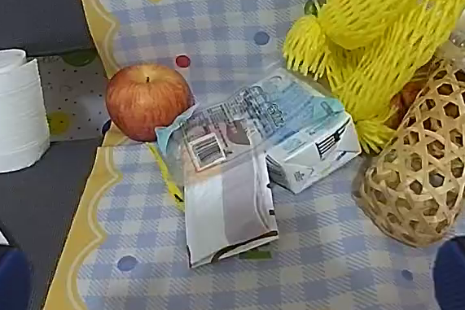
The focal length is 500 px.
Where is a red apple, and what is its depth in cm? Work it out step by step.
Location: (145, 95)
Edges: (116, 125), (172, 69)
Apparent size = √((172 − 116)² + (125 − 69)²) = 79 px
Actual size ≈ 7.5 cm
Distance from the camera = focal length × actual size / apparent size = 500 × 7.5 / 79 = 47.5 cm
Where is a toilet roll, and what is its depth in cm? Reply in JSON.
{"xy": [0, 85], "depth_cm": 42.0}
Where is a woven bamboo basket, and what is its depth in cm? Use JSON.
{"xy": [462, 121], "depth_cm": 30.5}
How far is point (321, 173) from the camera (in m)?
0.380
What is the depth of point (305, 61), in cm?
39.0
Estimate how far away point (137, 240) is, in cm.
37.3
